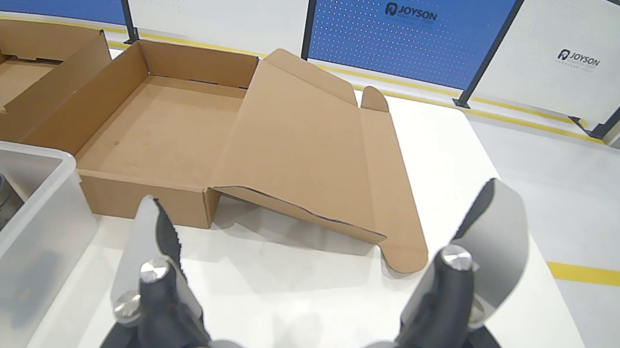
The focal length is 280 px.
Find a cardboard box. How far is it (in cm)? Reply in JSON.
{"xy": [167, 123], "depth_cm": 42.6}
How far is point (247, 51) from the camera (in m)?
2.365
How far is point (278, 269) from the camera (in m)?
0.295
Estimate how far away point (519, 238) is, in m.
0.081
